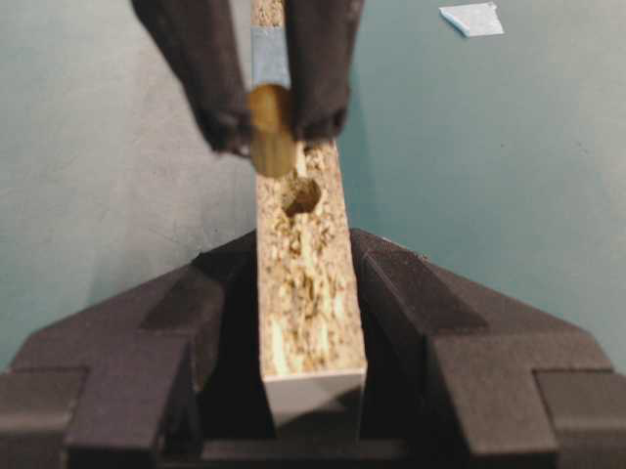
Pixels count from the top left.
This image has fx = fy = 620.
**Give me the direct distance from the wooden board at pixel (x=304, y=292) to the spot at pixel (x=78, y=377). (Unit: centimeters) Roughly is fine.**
5

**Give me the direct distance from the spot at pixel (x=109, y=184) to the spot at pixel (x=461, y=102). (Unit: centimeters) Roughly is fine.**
13

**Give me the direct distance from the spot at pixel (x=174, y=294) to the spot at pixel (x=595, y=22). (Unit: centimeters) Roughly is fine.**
22

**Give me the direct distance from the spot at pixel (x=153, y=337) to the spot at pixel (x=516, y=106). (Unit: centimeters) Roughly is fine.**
17

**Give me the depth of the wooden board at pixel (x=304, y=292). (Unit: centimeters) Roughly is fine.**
12

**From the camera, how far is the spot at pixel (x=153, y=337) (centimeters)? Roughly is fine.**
9

